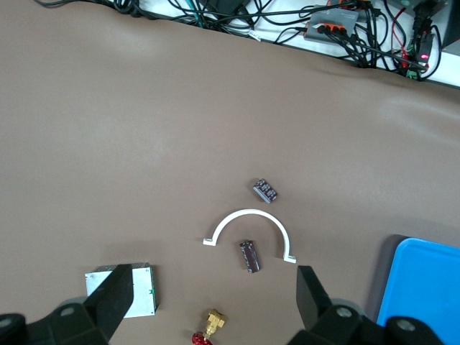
Taken left-right from the claw, the capacitor at (x=246, y=247) is located 0.040 m to the right.
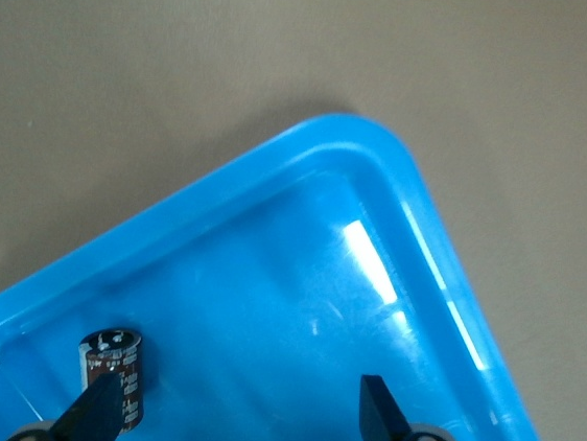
Taken left-right from the claw, the capacitor at (x=113, y=349) is located 0.064 m to the left.
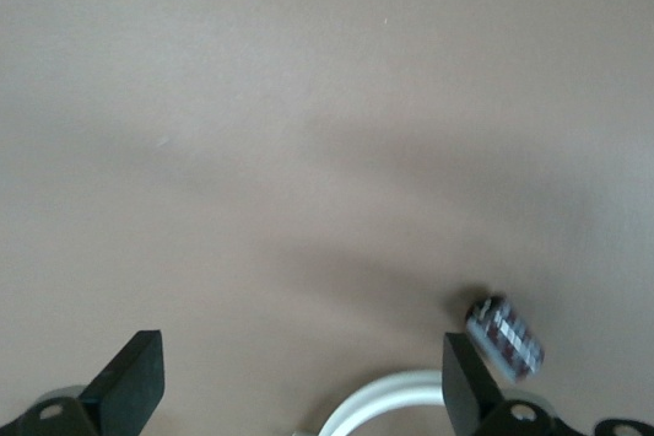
Taken left-right from the claw, the capacitor at (x=496, y=327) is located 0.114 m to the right.
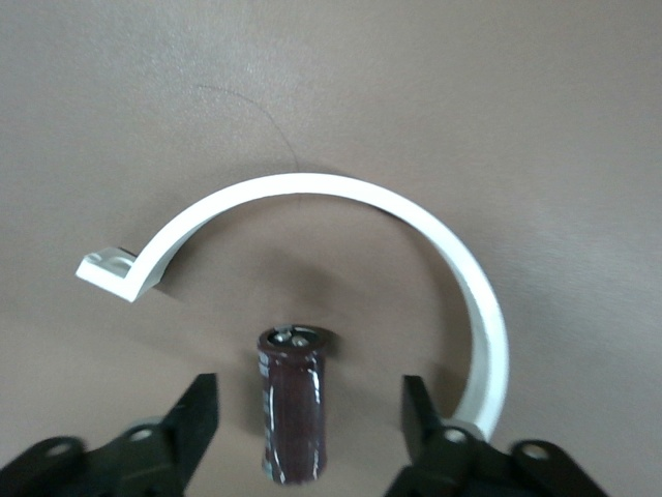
Taken left-right from the claw, the dark brown capacitor at (x=293, y=352) is located 0.006 m to the left.
